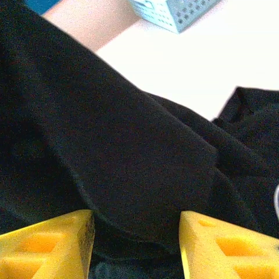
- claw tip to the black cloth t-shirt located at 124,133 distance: 0.04 meters
